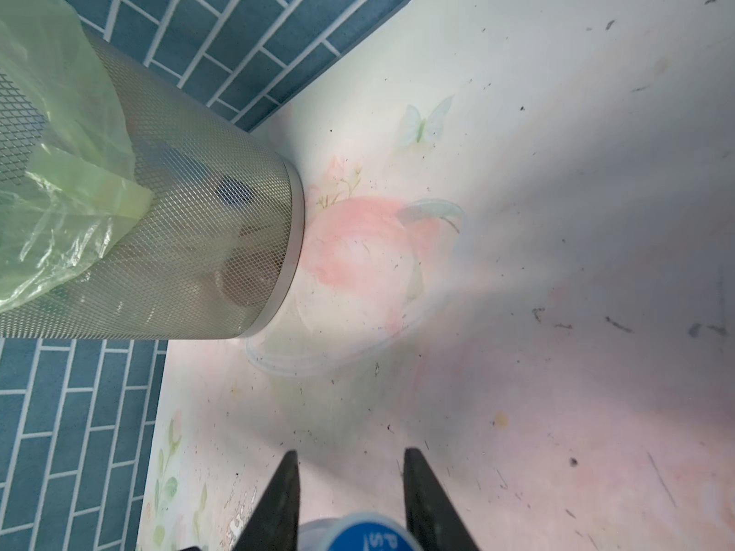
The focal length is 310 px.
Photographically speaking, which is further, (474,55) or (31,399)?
(31,399)

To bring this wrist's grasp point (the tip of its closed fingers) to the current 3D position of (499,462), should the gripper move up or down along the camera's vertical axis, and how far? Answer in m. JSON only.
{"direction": "down", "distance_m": 0.036}

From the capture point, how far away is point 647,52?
15.8 centimetres

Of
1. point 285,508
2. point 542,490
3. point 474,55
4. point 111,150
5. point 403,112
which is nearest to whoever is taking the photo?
point 285,508

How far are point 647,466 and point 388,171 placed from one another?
0.708ft

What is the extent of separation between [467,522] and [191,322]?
0.266m

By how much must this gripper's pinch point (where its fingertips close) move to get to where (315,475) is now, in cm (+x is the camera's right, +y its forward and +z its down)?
(-3.5, 15.0, 9.7)

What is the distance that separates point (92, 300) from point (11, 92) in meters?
0.126

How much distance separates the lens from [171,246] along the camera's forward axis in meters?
0.227

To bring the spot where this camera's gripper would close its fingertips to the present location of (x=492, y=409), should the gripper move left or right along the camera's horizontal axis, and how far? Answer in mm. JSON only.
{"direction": "right", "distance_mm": 73}

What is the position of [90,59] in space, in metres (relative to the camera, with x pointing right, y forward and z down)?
(-0.170, 0.185, -0.123)

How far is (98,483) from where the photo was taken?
49.7 centimetres

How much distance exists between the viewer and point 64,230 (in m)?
0.171

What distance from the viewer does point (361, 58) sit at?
12.00 inches

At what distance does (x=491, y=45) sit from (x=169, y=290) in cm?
29.0

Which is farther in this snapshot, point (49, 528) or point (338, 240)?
point (49, 528)

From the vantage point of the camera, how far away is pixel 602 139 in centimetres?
16.2

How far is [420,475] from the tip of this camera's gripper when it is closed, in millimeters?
23

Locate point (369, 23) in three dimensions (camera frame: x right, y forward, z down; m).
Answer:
(0.001, 0.331, -0.243)

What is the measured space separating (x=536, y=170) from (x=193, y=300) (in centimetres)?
27.3

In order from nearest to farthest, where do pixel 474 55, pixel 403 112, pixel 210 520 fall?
pixel 474 55 → pixel 403 112 → pixel 210 520

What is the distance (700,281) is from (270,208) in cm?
27.8

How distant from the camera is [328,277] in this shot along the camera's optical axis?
0.911 feet

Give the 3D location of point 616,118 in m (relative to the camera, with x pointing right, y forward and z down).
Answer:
(0.118, 0.160, -0.070)

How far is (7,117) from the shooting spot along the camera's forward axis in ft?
0.480

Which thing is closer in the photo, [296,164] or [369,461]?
[369,461]

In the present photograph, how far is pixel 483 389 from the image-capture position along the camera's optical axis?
173 millimetres
